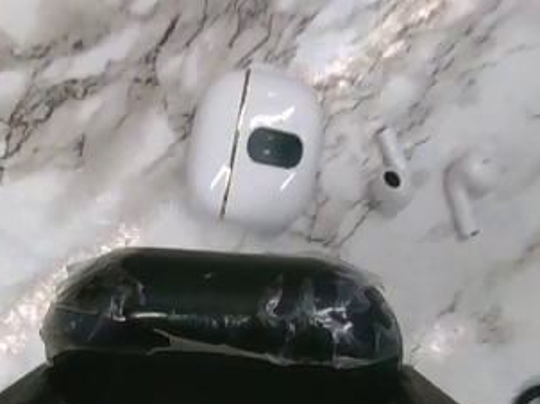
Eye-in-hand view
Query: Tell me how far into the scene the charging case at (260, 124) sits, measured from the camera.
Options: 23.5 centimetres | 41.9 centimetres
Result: 23.5 centimetres
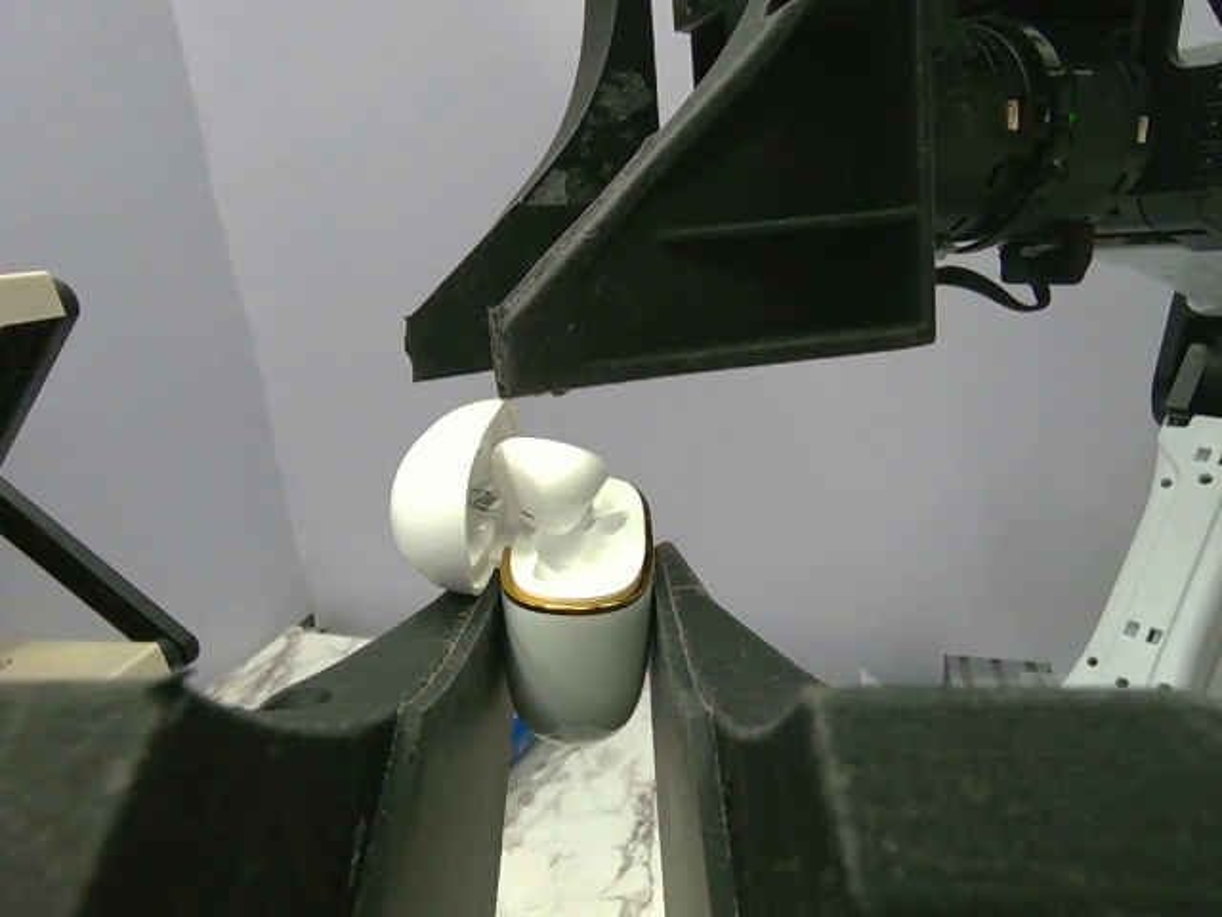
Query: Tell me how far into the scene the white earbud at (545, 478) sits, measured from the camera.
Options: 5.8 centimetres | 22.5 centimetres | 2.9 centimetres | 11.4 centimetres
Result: 11.4 centimetres
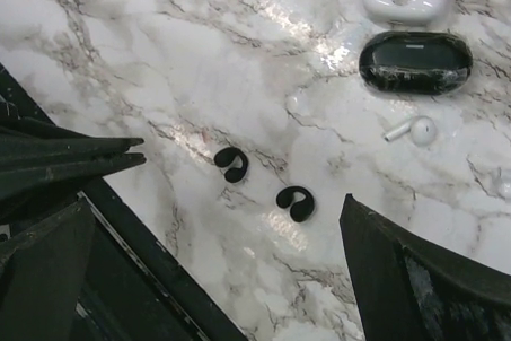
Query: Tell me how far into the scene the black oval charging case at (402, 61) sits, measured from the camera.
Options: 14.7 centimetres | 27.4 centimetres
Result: 27.4 centimetres
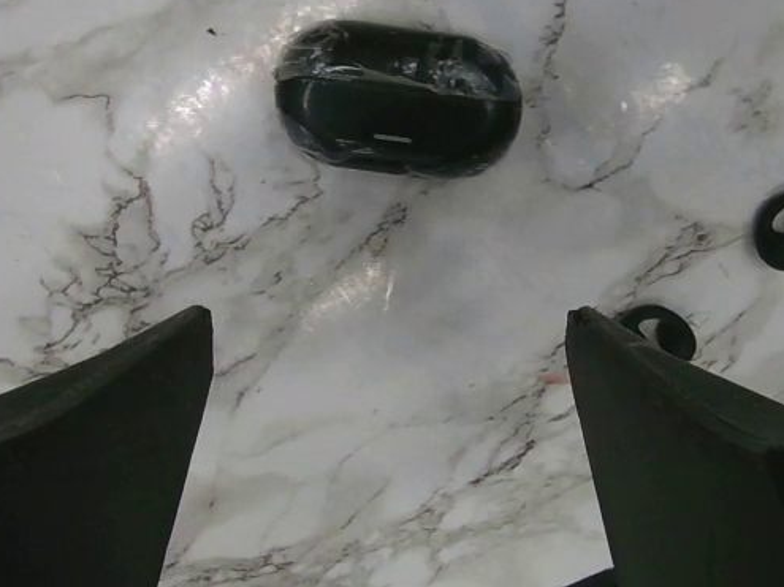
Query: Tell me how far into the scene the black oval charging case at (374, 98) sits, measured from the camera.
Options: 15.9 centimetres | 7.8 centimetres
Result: 15.9 centimetres
